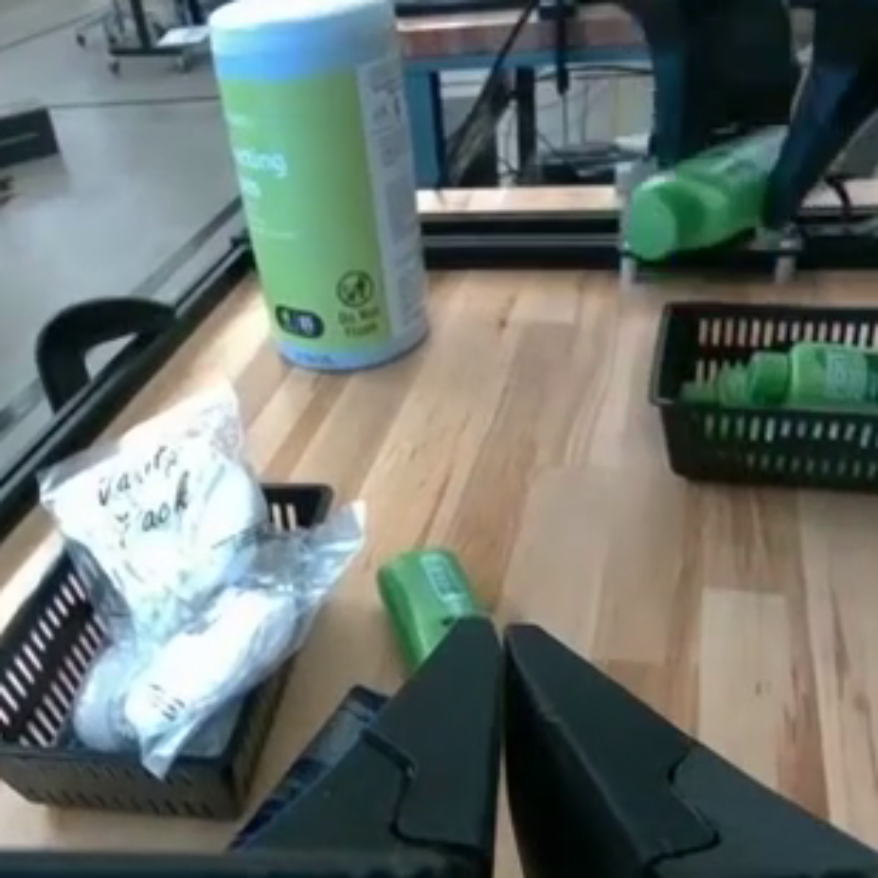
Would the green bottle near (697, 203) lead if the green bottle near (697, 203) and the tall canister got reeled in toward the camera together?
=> yes
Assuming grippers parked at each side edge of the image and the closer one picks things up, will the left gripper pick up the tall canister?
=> yes
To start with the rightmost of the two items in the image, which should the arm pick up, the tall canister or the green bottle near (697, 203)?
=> the green bottle
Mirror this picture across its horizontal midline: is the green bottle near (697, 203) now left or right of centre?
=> right
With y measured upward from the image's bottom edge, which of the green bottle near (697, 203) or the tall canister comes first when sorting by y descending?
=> the tall canister
